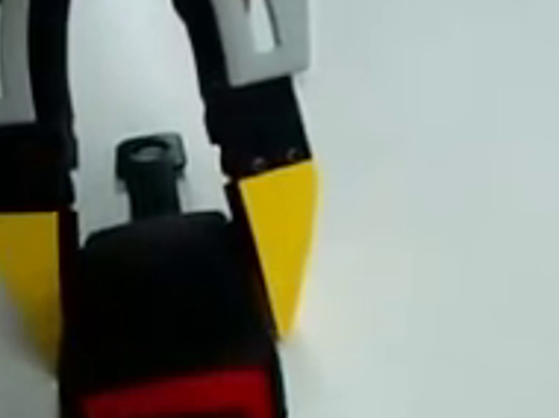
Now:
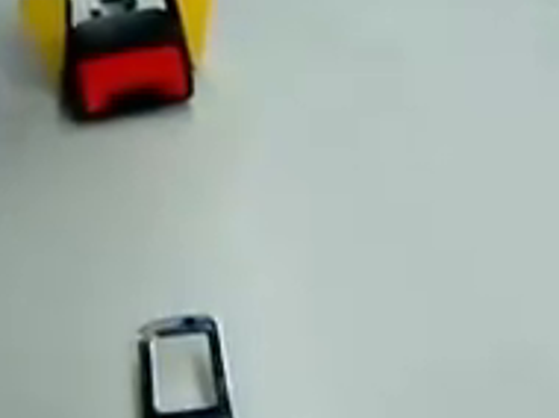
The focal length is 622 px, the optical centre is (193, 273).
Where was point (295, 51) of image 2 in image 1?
[435, 280]
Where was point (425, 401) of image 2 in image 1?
out of view
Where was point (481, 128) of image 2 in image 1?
out of view
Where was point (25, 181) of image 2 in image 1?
out of view
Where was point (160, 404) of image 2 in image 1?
out of view
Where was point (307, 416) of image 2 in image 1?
out of view
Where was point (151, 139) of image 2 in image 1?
out of view
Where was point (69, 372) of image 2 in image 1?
out of view
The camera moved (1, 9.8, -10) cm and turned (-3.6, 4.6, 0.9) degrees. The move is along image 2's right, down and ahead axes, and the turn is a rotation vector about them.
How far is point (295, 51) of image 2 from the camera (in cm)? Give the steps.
Match in image 1: (435, 280)
Lens distortion: too large to triangulate
Estimated depth ≈ 28.9 cm
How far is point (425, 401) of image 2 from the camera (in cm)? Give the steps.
Match in image 1: out of view, so can't triangulate
Estimated depth ≈ 14.9 cm
